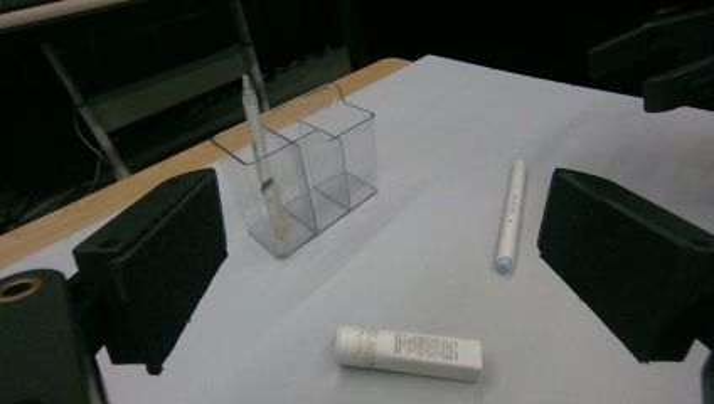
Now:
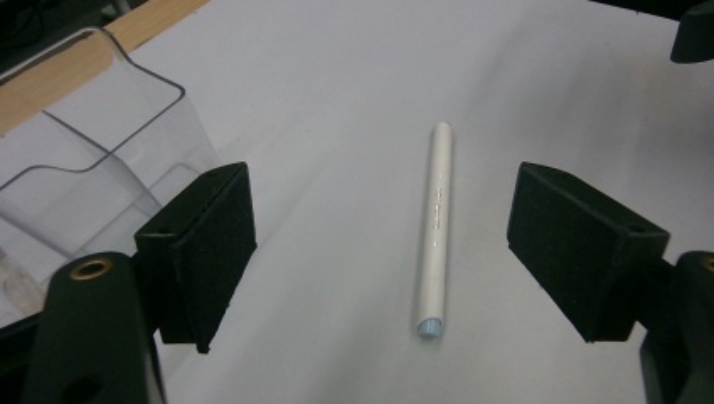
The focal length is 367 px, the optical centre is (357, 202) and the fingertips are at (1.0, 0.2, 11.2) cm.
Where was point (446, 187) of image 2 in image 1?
[520, 193]
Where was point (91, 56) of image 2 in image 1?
[325, 98]
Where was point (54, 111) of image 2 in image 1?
[304, 121]
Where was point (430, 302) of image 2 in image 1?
[505, 249]
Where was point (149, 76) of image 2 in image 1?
[353, 108]
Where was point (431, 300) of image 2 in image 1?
[506, 249]
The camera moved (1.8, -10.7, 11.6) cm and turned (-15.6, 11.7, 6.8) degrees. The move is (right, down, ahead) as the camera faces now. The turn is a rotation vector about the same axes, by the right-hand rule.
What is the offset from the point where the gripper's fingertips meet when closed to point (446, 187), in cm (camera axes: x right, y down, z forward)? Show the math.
Same point in image 1: (520, 193)
Lens distortion: small
Corrected for the turn = (520, 193) rotated by (15.6, -11.7, -6.8) degrees = (434, 79)
Disparity in y = 79 - 187 = -108 px
Pixels from centre = 79 - 202 = -123 px
Depth = (focal length · move down - pixels from centre · move ahead) / disparity = (367 · (-10.7) - (-123) · 11.6) / (-108) = (-3926.9 - (-1426.8)) / (-108) = -2500.1 / (-108) = 23.1 cm
Right of the camera = (x - centre x) · depth / focal length = (446 - 357) · 23.1 / 367 = 5.6 cm
Down from the camera = (y - centre y) · depth / focal length = (187 - 202) · 23.1 / 367 = -0.9 cm
Offset = (right, down, depth) - fingertips = (5.6, -0.9, 23.1) - (1.0, 0.2, 11.2) = (4.6, -1.1, 11.9) cm
Would closing now pinch that exact spot? no
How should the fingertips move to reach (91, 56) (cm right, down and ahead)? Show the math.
Same point in image 1: (325, 98)
Lens distortion: small
Corrected for the turn = (325, 98) rotated by (15.6, -11.7, -6.8) degrees = (216, -20)
Disparity in x = 216 - 91 = 125 px
Pixels from centre = 216 - 357 = -141 px
Depth = (focal length · move right - pixels from centre · move ahead) / disparity = (367 · 1.8 - (-141) · 11.6) / 125 = (660.6 - (-1635.6)) / 125 = 2296.2 / 125 = 18.4 cm
Right of the camera ≈ -13.5 cm
Down from the camera ≈ -7.4 cm
Offset = (right, down, depth) - fingertips = (-13.5, -7.4, 18.4) - (1.0, 0.2, 11.2) = (-14.5, -7.6, 7.2) cm
Would closing now pinch that exact spot? no
